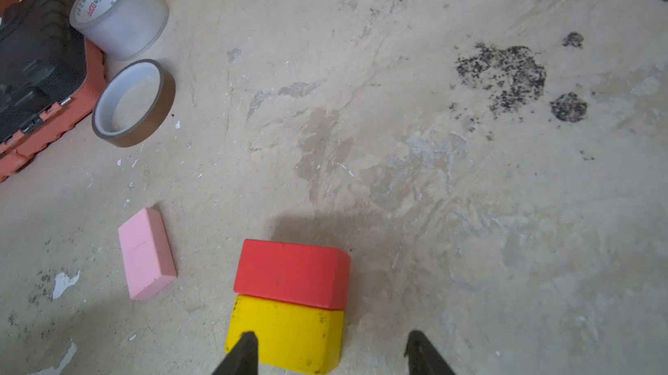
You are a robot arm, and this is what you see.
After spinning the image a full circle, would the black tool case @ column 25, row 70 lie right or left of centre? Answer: left
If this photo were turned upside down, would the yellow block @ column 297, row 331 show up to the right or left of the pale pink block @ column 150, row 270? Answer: left
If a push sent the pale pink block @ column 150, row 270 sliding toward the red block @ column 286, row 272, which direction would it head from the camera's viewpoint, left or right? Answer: right
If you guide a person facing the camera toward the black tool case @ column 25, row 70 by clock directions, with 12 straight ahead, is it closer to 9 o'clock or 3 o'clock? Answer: 3 o'clock
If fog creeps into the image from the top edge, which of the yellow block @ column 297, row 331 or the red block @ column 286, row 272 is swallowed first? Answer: the red block
